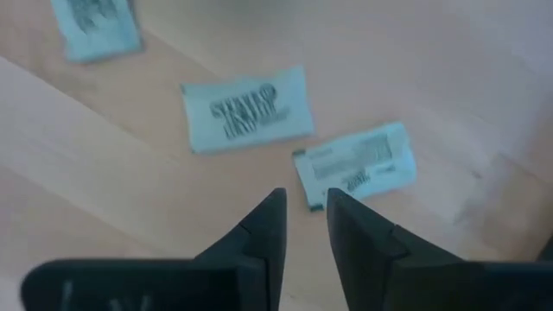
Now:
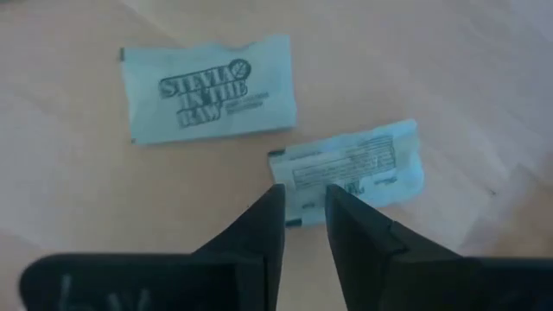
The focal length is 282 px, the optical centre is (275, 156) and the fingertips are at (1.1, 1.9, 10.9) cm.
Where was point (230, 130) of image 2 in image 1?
[263, 137]
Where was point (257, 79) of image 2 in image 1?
[282, 99]
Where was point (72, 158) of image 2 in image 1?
[147, 164]
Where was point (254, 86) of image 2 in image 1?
[279, 105]
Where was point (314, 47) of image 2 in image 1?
[323, 73]
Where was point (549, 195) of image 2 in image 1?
[528, 178]
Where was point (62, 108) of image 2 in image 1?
[140, 129]
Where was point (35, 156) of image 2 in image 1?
[122, 164]
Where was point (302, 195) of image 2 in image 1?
[321, 183]
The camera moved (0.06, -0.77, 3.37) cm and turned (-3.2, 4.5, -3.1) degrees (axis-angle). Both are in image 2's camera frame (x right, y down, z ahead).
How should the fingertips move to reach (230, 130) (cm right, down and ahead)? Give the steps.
In image 1: (263, 137)
Lens distortion: small
Without the rotation = (263, 137) rotated by (3.2, -4.5, 3.1) degrees = (242, 120)
Parallax in x = 242 − 230 = 12 px
Pixels from centre = 242 − 275 = -33 px
Depth = (focal length × move right − pixels from centre × move ahead) ÷ parallax = (282 × 0.06 − (-33) × 3.37) ÷ 12 = (16.92 − (-111.21)) ÷ 12 = 128.13 ÷ 12 = 10.7 cm
Right of the camera = (x − centre x) × depth ÷ focal length = (230 − 275) × 10.7 ÷ 282 = -1.7 cm
Down from the camera = (y − centre y) × depth ÷ focal length = (130 − 156) × 10.7 ÷ 282 = -1.0 cm
From the fingertips = (right, down, depth) − fingertips = (-1.7, -1.0, 10.7) − (1.1, 1.9, 10.9) = (-2.8, -2.9, -0.2) cm
Between the fingers? no
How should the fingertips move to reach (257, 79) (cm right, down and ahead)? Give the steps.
In image 1: (282, 99)
Lens distortion: small
Without the rotation = (282, 99) rotated by (3.2, -4.5, 3.1) degrees = (263, 82)
Parallax in x = 263 − 257 = 6 px, too small to triangulate
Depth by eye ≈ 10.3 cm
Right of the camera = (x − centre x) × depth ÷ focal length = (257 − 275) × 10.3 ÷ 282 = -0.7 cm
Down from the camera = (y − centre y) × depth ÷ focal length = (79 − 156) × 10.3 ÷ 282 = -2.8 cm
From the fingertips = (right, down, depth) − fingertips = (-0.7, -2.8, 10.3) − (1.1, 1.9, 10.9) = (-1.8, -4.7, -0.6) cm
Between the fingers? no
